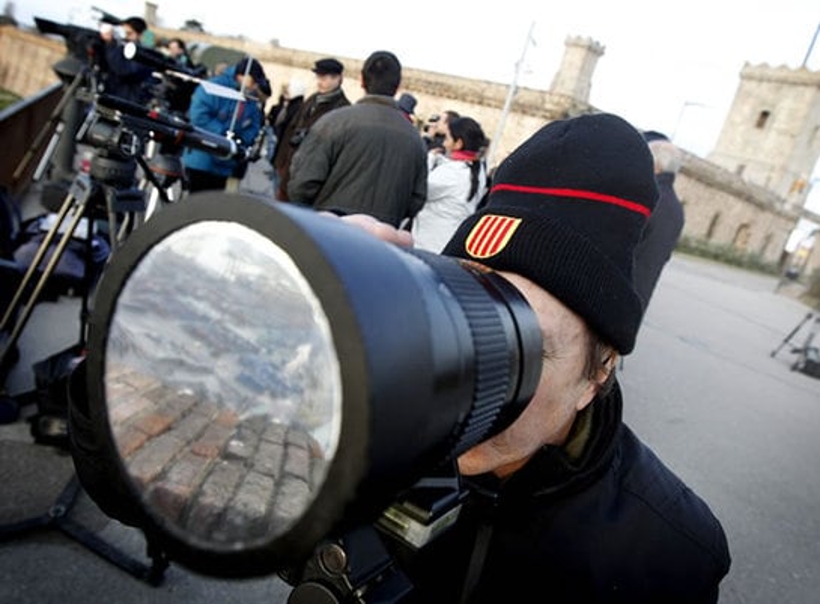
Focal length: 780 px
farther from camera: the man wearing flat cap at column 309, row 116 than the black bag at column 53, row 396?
yep
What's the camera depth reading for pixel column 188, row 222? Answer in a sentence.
Measured from the camera, pixel column 188, row 222 is 0.898 m away.
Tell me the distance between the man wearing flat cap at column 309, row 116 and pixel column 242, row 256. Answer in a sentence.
The distance from the man wearing flat cap at column 309, row 116 to pixel column 242, row 256 is 3.786 m.
